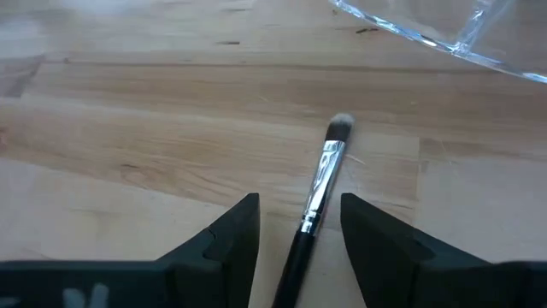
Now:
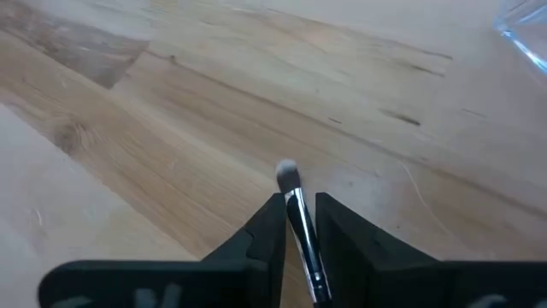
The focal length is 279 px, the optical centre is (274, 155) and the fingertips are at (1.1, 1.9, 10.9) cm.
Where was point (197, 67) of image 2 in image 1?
[86, 59]
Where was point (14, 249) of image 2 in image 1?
out of view
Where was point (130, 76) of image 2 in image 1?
[34, 83]
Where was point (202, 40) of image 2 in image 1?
[84, 41]
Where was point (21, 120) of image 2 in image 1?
out of view
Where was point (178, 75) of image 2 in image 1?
[74, 69]
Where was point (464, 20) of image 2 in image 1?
out of view
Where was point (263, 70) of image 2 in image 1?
[132, 45]
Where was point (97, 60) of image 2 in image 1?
[4, 81]
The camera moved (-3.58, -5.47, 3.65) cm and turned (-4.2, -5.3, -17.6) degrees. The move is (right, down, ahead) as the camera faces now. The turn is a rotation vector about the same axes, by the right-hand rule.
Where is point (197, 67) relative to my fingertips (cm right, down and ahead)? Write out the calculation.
Same point in image 1: (86, 59)
Lens distortion: small
Corrected for the turn = (86, 59) rotated by (4.2, 5.3, 17.6) degrees = (155, -7)
Shift in y = -7 − 67 = -74 px
Pixels from centre = -7 − 155 = -162 px
Depth = (focal length × move down − pixels from centre × move ahead) / shift = (279 × (-5.47) − (-162) × 3.65) / (-74) = (-1526.13 − (-591.3)) / (-74) = -934.83 / (-74) = 12.6 cm
Right of the camera = (x − centre x) × depth / focal length = (197 − 274) × 12.6 / 279 = -3.5 cm
Down from the camera = (y − centre y) × depth / focal length = (67 − 155) × 12.6 / 279 = -4.0 cm
From the fingertips = (right, down, depth) − fingertips = (-3.5, -4.0, 12.6) − (1.1, 1.9, 10.9) = (-4.6, -5.9, 1.7) cm
Would the fingertips close on that exact spot? no
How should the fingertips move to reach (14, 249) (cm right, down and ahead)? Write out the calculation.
Same point in image 1: out of view, so can't triangulate
Depth ≈ 10.9 cm
Right of the camera = (x − centre x) × depth / focal length = (14 − 274) × 10.9 / 279 = -10.2 cm
Down from the camera = (y − centre y) × depth / focal length = (249 − 155) × 10.9 / 279 = 3.7 cm
From the fingertips = (right, down, depth) − fingertips = (-10.2, 3.7, 10.9) − (1.1, 1.9, 10.9) = (-11.3, 1.8, 0.0) cm
Would the fingertips close on that exact spot? no
